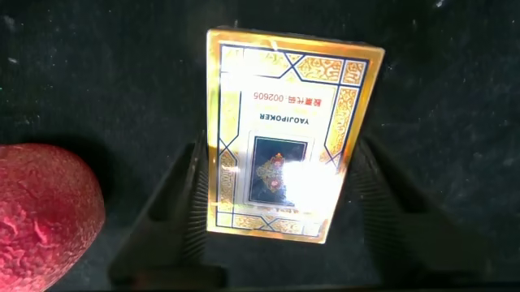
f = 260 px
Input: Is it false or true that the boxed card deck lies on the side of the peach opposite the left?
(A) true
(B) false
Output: (A) true
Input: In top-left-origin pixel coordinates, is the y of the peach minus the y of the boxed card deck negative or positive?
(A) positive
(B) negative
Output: (A) positive
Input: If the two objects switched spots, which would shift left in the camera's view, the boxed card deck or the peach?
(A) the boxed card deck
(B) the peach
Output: (A) the boxed card deck
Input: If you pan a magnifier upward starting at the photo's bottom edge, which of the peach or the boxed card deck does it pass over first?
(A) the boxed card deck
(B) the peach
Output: (B) the peach
